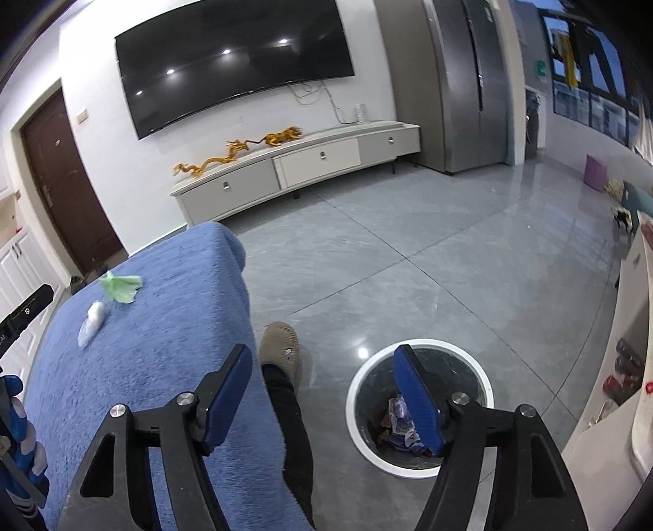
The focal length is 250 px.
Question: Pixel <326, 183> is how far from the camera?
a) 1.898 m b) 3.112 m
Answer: a

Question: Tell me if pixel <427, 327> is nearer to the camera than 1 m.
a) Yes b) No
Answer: a

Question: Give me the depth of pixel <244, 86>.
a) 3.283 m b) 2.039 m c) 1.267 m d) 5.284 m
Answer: c

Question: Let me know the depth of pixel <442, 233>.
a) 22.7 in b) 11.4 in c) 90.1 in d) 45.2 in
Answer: d

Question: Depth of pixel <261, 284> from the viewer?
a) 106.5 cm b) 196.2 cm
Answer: a

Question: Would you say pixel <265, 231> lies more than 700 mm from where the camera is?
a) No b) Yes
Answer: b

